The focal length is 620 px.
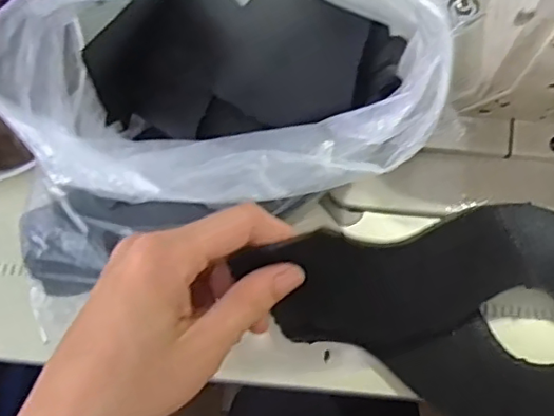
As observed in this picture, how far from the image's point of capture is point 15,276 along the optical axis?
15.51 inches

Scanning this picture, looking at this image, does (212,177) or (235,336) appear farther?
(212,177)

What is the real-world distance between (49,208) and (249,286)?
5.08 inches

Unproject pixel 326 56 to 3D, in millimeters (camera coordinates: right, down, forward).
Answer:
(29, -84, 362)

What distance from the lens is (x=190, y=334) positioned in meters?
0.270

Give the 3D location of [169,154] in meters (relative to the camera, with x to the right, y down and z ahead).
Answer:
(-0.055, -0.026, 0.338)

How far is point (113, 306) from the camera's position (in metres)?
0.266

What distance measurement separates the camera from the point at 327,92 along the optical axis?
351 mm

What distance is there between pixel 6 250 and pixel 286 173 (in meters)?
0.189

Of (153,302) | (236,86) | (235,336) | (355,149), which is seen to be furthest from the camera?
(236,86)

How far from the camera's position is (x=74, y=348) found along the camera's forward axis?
26.4 cm

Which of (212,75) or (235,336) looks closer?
(235,336)

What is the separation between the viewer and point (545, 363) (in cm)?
33.6

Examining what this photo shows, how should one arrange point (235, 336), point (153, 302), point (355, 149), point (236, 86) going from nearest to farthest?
point (153, 302)
point (235, 336)
point (355, 149)
point (236, 86)

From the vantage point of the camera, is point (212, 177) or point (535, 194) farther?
point (535, 194)

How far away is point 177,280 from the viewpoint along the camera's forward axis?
269 mm

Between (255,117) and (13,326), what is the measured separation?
0.639 feet

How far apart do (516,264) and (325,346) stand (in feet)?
0.394

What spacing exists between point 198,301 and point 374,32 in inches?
7.07

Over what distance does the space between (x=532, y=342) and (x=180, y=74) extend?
0.265m

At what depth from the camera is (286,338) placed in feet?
1.167

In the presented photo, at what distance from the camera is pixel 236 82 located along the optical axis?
0.365m

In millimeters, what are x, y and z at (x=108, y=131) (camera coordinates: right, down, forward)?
(-97, -43, 383)
